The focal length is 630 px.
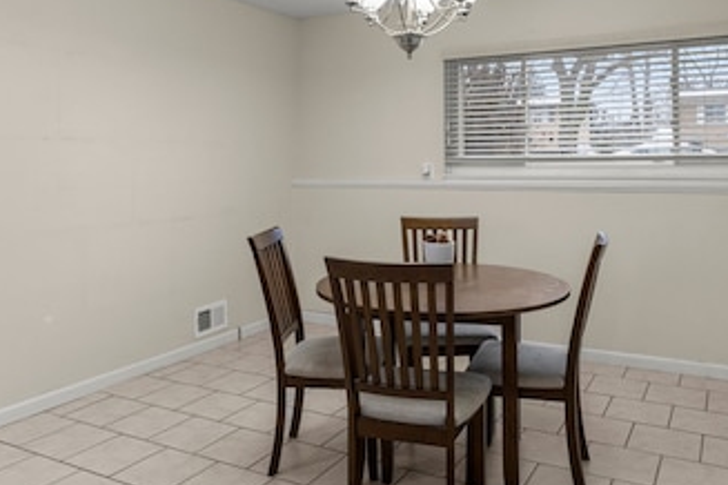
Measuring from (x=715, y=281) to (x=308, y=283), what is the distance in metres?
2.81

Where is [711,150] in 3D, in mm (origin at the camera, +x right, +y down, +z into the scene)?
(1982, -529, 3421)

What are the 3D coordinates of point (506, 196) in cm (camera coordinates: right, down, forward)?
(93, -31, 403)

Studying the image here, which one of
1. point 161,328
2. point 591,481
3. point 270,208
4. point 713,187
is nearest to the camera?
point 591,481

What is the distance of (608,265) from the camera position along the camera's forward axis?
376 cm

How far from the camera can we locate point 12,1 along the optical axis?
3.05 meters

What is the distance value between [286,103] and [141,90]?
130cm

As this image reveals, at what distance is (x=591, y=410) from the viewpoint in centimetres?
318

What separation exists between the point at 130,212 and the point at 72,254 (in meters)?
0.41

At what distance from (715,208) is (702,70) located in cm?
79

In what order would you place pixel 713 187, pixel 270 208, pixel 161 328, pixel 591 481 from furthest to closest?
pixel 270 208, pixel 161 328, pixel 713 187, pixel 591 481

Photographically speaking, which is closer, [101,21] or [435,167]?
[101,21]

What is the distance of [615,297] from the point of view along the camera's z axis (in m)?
3.75

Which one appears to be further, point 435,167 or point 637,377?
point 435,167

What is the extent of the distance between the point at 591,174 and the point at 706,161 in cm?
65

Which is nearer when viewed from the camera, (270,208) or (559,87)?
(559,87)

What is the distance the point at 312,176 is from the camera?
4858mm

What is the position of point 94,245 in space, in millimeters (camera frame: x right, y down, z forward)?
(-1430, -4, 3567)

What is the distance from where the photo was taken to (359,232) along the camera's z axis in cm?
466

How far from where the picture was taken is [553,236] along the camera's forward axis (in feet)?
12.8

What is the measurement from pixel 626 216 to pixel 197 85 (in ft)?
9.13

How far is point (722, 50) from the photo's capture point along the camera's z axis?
332 centimetres

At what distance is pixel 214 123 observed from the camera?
13.8 feet
